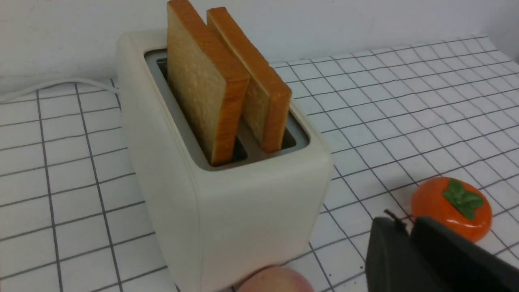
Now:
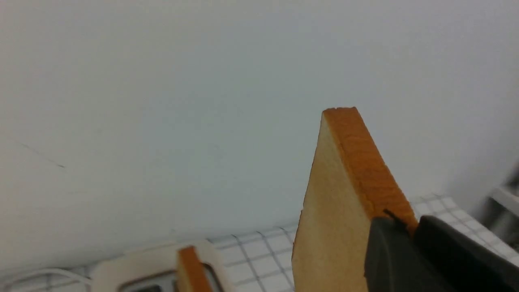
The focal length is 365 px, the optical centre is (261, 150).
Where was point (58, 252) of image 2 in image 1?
[81, 61]
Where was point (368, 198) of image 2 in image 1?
moved
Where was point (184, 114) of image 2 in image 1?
out of view
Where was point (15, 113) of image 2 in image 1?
out of view
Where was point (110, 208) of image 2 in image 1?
[128, 11]
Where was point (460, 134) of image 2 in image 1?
out of view
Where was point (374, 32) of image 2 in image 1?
out of view
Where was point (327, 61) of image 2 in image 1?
out of view
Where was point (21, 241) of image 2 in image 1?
[43, 43]
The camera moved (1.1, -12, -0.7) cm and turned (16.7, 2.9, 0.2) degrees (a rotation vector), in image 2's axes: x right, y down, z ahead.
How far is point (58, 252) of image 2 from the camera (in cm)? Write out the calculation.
Same point in image 1: (81, 61)
Lens distortion: small
Corrected for the turn = (81, 61) rotated by (-16.7, -2.9, -0.2) degrees = (63, 169)
Shift in y = 169 - 252 = -83 px
Pixels from centre = 169 - 150 = 19 px
Depth = (focal length * move down - pixels from centre * move ahead) / shift = (365 * (-12) - 19 * (-0.7)) / (-83) = (-4380 - (-13.3)) / (-83) = -4366.7 / (-83) = 52.6 cm
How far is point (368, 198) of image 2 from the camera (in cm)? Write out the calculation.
Same point in image 1: it moved, so can't triangulate
Estimated depth ~ 13.3 cm
